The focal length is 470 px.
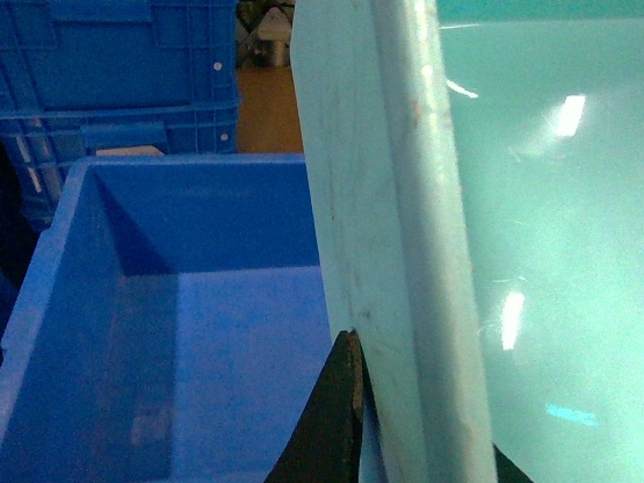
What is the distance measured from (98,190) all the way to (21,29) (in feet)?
0.66

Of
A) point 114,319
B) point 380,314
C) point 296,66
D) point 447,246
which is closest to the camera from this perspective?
point 447,246

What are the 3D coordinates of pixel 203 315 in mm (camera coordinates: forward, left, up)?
(547, 137, -86)

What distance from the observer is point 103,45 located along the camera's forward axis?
0.55m

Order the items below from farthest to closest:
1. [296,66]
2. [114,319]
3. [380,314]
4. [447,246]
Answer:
[114,319], [296,66], [380,314], [447,246]

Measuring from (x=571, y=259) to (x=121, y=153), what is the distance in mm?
589

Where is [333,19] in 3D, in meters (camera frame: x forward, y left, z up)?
(0.085, -0.002, 0.040)

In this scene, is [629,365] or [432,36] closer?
[432,36]

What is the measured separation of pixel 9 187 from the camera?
0.66 meters

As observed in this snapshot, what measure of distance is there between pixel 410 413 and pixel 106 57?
0.60m

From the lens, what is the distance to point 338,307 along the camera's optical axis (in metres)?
0.12

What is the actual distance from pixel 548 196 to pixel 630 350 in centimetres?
5.8

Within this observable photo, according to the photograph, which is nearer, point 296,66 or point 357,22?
point 357,22

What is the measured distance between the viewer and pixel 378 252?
7.4cm

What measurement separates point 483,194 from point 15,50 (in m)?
0.57

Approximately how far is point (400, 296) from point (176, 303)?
1.739 feet

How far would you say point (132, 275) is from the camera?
1.907 feet

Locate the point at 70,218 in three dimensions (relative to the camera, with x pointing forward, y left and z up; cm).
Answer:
(41.3, 22.1, 2.0)

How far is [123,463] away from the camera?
0.42 meters

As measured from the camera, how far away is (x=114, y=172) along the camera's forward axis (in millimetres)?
485

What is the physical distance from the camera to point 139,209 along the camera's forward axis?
51.9 centimetres

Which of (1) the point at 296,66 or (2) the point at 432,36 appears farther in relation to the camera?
(1) the point at 296,66

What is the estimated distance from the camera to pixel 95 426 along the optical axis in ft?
1.42
